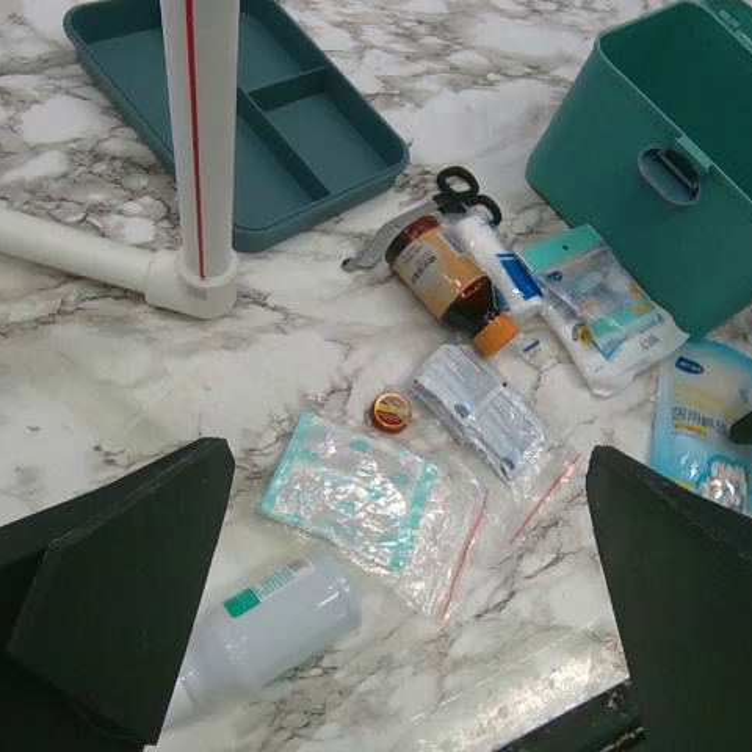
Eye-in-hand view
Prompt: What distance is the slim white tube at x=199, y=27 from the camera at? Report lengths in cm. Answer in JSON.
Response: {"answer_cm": 20.2}

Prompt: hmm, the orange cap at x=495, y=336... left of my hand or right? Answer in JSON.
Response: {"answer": "right"}

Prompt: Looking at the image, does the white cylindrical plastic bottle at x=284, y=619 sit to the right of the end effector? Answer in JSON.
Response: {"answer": false}

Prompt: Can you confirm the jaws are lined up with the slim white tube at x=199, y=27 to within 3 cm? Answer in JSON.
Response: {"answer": false}

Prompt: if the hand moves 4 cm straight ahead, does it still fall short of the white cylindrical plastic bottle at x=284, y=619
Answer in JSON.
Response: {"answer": false}

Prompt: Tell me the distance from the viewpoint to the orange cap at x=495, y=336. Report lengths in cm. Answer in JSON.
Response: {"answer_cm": 40.5}

